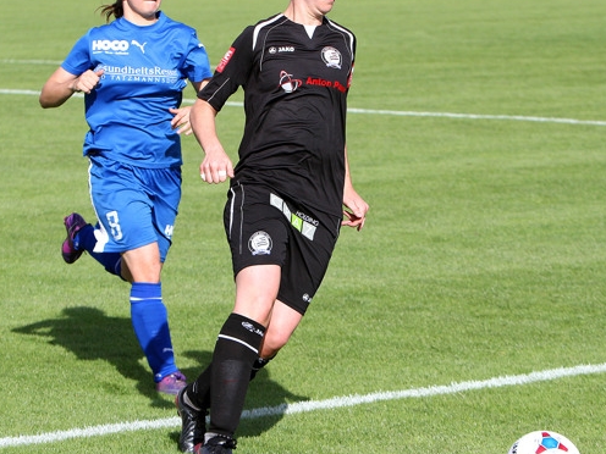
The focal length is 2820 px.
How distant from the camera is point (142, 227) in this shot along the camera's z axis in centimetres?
1399

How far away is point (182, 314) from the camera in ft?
56.1

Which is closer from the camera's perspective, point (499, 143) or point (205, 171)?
point (205, 171)

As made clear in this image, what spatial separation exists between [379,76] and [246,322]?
30990mm

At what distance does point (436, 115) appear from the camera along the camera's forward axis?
33.8 m

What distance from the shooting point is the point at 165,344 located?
13933 millimetres

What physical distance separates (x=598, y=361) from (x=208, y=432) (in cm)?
411

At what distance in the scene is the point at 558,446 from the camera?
10.8 meters

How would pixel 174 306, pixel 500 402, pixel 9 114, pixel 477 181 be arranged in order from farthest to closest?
pixel 9 114
pixel 477 181
pixel 174 306
pixel 500 402

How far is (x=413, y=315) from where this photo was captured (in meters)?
16.8

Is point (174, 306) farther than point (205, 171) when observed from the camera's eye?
Yes

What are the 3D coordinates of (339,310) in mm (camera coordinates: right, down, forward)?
(220, 511, 17190)

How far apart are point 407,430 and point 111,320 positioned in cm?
477

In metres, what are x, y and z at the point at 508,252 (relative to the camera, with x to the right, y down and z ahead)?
(1.48, 0.18, 20.22)

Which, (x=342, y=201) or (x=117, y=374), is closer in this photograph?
(x=342, y=201)

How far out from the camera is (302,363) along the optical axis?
14897mm

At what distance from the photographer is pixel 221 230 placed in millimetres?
22085

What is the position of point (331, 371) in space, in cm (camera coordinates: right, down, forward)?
(15, 75, 1454)

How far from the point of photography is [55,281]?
18.9m

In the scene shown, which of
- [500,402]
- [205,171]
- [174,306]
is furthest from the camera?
[174,306]

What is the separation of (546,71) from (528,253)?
22439 millimetres

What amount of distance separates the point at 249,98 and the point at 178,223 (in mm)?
10568

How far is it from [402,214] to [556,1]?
5128 centimetres
